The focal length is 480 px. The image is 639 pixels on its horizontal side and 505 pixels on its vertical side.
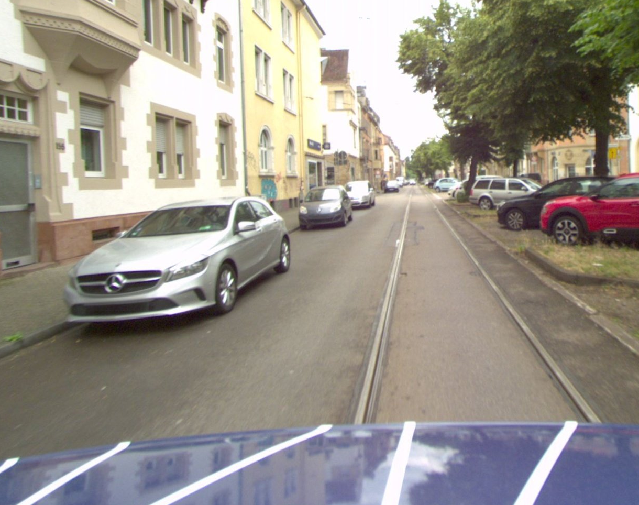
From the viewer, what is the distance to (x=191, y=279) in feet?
19.7

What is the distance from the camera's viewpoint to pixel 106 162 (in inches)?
458

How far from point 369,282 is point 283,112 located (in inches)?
730

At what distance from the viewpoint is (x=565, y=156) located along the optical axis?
4441 cm

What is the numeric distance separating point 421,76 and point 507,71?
39.7 ft

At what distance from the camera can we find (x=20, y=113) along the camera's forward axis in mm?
9583

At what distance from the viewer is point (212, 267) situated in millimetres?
6184

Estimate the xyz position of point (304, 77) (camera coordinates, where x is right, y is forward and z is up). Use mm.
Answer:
(-791, 28252, 10512)

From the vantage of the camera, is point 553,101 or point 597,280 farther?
point 553,101

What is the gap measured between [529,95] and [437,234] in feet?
15.3

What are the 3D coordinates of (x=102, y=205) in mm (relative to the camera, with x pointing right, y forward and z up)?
(-4539, 11373, 1098)

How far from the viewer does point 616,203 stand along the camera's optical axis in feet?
26.2

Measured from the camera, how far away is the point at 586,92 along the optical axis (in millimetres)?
11644

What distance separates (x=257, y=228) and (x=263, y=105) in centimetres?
1517

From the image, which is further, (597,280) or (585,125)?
(585,125)

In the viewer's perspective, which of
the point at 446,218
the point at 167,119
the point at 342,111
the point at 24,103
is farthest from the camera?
the point at 342,111

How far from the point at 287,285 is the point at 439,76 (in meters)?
17.8

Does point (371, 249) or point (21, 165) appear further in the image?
point (371, 249)

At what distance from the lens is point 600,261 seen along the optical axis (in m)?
7.15

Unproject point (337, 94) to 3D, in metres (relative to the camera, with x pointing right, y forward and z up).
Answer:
(2.01, 48.05, 16.24)

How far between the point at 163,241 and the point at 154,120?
646cm

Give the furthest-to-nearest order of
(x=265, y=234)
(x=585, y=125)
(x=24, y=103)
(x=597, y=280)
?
(x=585, y=125) > (x=24, y=103) > (x=265, y=234) > (x=597, y=280)

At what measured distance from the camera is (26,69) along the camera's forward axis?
917 cm
